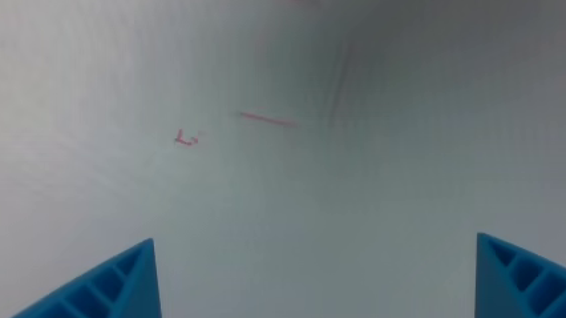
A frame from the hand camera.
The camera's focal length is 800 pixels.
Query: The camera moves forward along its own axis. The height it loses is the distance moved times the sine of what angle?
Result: 73 degrees
